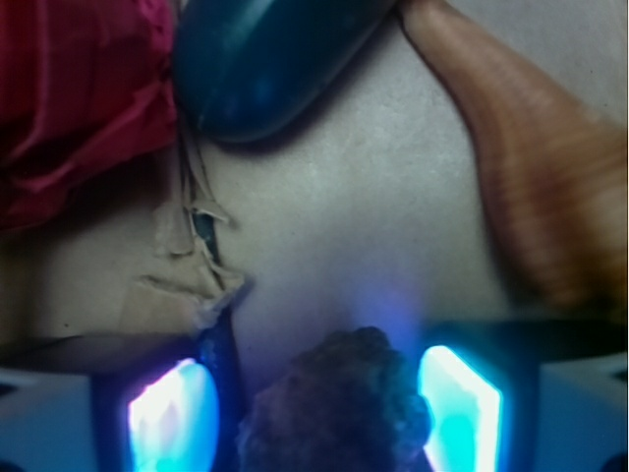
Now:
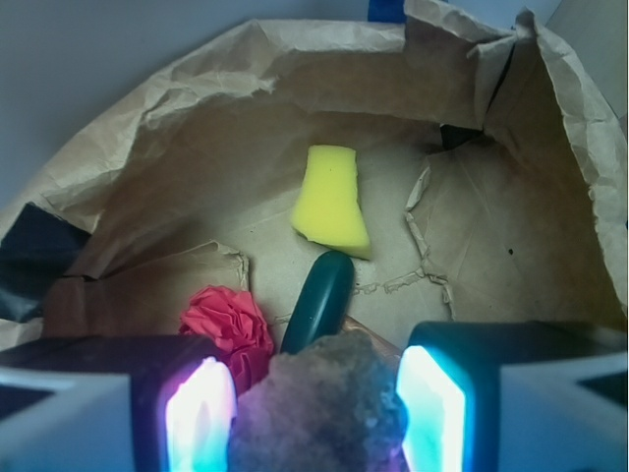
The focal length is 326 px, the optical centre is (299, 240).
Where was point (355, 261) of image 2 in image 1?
out of view
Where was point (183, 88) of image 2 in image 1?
out of view
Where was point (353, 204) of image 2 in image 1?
out of view
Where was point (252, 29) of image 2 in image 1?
out of view
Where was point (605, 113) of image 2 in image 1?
out of view
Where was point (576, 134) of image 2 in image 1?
out of view
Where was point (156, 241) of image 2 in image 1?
out of view
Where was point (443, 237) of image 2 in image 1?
out of view
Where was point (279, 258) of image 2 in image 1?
out of view
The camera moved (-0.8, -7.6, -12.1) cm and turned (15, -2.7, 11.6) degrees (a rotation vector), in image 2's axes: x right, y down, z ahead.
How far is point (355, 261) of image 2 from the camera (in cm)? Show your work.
Match in image 1: out of view, so can't triangulate
Depth by eye ≈ 19.4 cm
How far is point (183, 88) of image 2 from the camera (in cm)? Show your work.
Match in image 1: out of view, so can't triangulate
Depth by eye ≈ 12.0 cm
